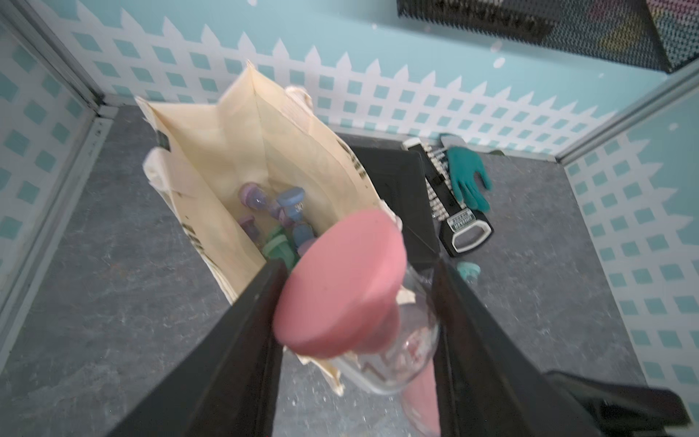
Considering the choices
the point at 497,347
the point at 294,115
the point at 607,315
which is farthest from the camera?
the point at 607,315

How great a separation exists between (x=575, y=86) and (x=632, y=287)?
0.449 metres

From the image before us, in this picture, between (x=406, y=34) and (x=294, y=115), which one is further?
(x=406, y=34)

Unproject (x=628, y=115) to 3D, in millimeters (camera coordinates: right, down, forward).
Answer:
(671, -215, 585)

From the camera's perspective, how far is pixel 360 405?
0.383m

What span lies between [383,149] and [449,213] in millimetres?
205

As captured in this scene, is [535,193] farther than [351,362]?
Yes

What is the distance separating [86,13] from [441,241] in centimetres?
72.1

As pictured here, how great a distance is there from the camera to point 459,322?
7.1 cm

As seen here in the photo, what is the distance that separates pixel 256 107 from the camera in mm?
266

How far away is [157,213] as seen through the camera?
0.487 meters

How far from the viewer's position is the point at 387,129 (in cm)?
56.8

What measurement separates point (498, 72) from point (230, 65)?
0.500 m

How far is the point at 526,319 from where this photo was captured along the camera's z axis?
0.518 m

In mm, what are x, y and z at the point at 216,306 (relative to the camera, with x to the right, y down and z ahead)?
(-229, 153, 419)

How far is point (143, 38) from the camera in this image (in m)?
0.392

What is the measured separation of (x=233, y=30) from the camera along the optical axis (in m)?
0.386

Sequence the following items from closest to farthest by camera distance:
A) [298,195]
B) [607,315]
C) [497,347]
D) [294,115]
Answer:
[497,347] → [294,115] → [298,195] → [607,315]

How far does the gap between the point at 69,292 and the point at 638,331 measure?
1.107 meters

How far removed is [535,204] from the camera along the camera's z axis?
677 millimetres

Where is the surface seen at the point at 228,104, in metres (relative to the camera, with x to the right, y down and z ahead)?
(-0.122, -0.101, 0.247)

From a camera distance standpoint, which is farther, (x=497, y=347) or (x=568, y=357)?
(x=568, y=357)

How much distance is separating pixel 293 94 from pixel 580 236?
0.826m
